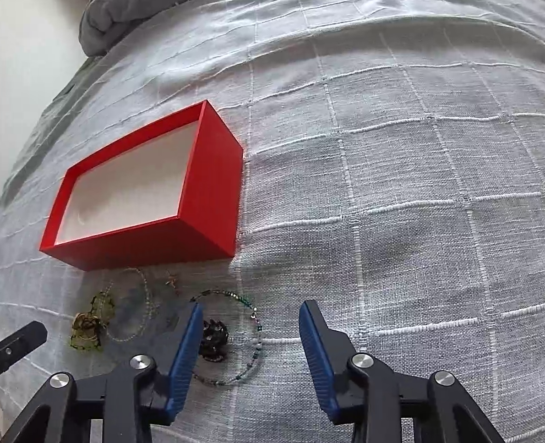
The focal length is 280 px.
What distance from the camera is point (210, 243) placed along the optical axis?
16.0cm

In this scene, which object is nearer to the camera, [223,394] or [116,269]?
[223,394]

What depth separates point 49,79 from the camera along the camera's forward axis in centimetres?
114.2

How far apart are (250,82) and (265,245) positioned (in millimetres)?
186

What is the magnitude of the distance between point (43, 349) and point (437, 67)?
0.49 m

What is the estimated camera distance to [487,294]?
0.379ft

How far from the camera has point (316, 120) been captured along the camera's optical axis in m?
0.21

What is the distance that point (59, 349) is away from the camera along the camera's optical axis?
0.669ft

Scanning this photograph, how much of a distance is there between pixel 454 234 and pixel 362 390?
0.11 metres

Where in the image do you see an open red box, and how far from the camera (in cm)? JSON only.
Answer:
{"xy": [200, 194], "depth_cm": 15.4}

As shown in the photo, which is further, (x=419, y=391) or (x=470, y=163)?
(x=470, y=163)

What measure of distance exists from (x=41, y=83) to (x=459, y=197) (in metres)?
1.91

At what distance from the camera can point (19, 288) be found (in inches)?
11.16

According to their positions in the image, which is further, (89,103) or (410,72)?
(89,103)

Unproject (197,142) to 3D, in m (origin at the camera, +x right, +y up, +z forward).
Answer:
(-0.043, 0.047, 0.157)

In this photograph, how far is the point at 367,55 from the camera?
22.9cm

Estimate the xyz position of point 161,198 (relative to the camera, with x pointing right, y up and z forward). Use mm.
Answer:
(-72, 16, 174)

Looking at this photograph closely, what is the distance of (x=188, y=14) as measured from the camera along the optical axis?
1.727 feet

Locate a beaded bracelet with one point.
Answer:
(246, 336)
